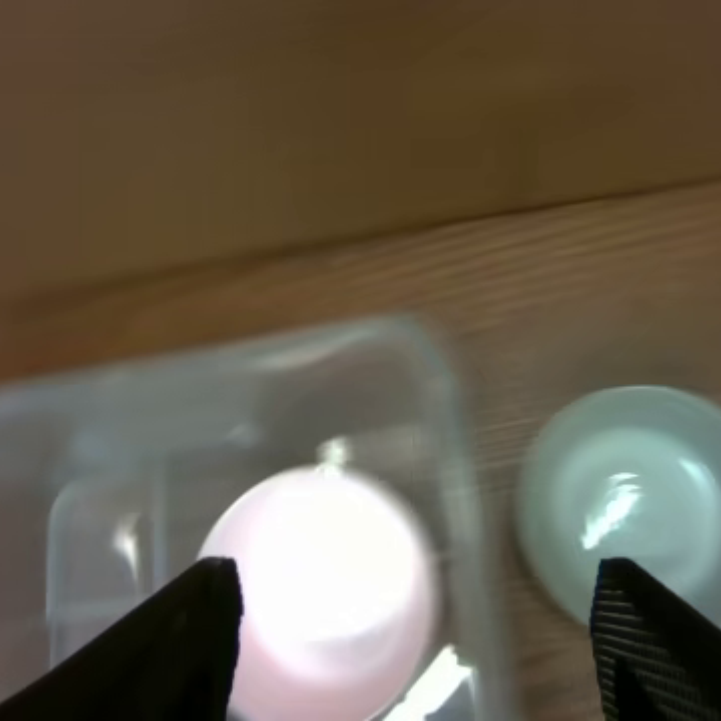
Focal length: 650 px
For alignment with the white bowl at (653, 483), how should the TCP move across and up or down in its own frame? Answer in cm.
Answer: 13.3 centimeters to the right; 13.6 centimeters down
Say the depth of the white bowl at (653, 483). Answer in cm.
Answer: about 35.1 centimeters
